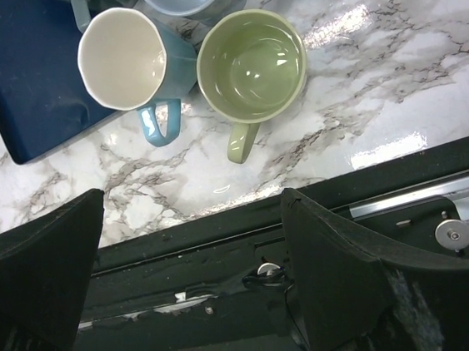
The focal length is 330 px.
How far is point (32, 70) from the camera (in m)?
0.43
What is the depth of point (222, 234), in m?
0.39
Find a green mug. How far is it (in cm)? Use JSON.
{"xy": [251, 61], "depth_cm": 34.0}
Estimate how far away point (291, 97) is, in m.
0.25
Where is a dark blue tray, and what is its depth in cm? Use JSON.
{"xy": [17, 34], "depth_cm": 43.0}
